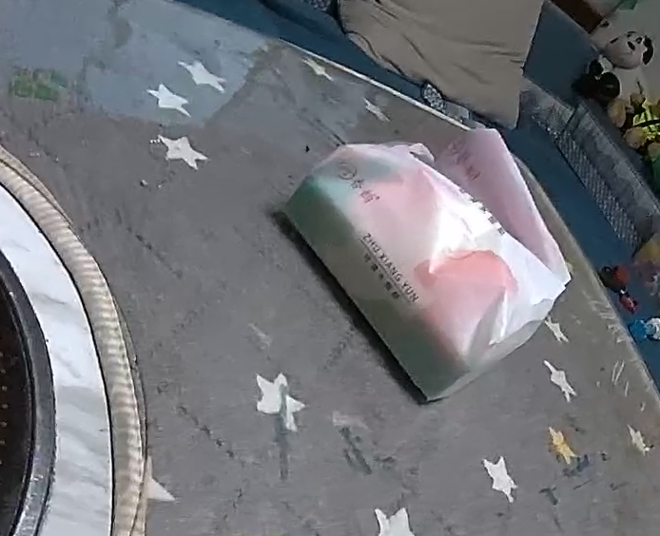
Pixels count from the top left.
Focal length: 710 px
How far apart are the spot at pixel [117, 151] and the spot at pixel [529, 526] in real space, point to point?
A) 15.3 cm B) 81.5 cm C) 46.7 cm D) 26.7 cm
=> D) 26.7 cm
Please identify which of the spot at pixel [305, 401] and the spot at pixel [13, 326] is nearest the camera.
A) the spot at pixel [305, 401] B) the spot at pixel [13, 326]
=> B) the spot at pixel [13, 326]
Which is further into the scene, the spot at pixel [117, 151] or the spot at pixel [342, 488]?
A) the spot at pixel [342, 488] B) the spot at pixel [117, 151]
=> B) the spot at pixel [117, 151]
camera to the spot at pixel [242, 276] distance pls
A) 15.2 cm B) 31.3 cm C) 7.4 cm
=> B) 31.3 cm
